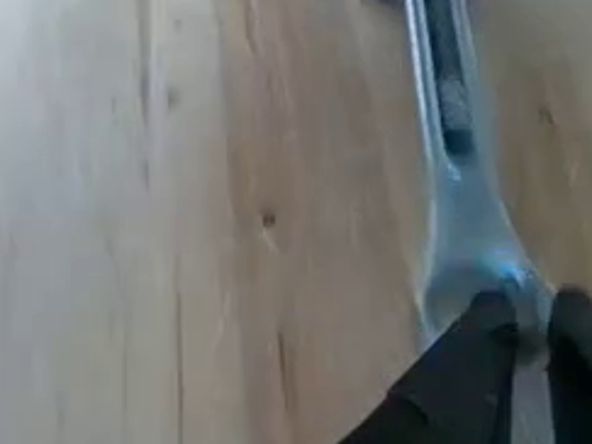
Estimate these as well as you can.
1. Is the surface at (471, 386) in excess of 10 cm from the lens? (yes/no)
No
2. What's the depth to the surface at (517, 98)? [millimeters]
134 mm
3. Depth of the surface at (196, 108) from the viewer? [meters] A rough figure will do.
0.15 m
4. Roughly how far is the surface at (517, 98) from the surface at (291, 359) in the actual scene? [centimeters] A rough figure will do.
6 cm
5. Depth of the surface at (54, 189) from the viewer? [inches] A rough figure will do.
6 in
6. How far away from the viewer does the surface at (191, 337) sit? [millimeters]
123 mm
